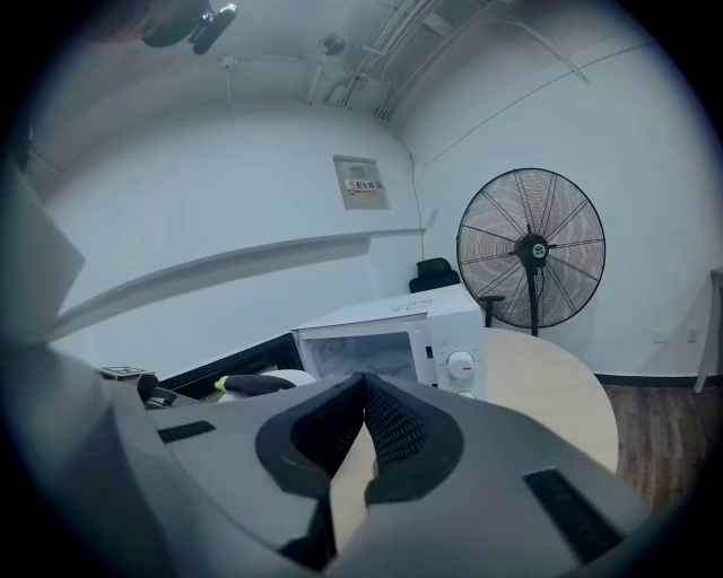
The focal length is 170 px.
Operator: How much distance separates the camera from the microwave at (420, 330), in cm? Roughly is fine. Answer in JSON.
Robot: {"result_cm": 28}
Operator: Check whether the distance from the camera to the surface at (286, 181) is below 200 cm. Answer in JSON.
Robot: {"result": true}
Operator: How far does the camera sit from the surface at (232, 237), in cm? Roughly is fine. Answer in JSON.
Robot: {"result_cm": 91}
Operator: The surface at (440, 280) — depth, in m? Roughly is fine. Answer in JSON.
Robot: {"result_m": 1.45}
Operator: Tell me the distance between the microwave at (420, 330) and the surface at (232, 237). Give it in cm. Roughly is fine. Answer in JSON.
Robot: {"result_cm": 120}
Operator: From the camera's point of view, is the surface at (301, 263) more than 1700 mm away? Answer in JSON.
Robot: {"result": false}
